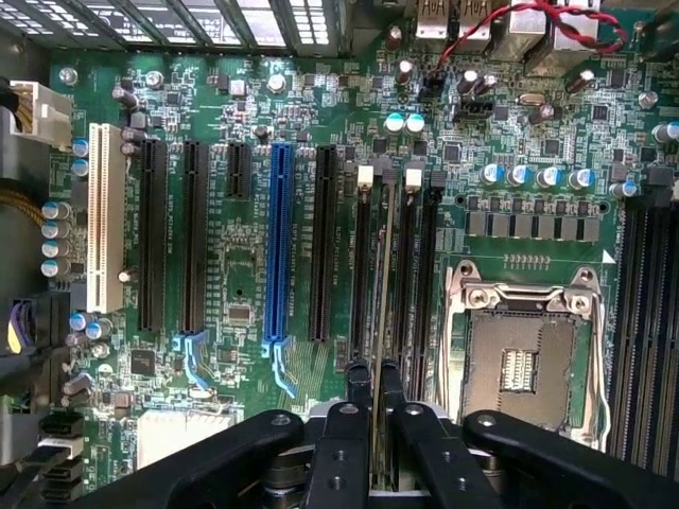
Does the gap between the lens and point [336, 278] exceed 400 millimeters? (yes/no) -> no
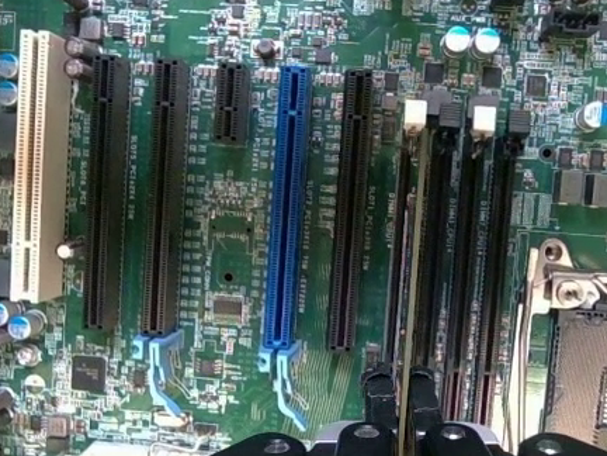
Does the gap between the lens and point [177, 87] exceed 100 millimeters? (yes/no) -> yes
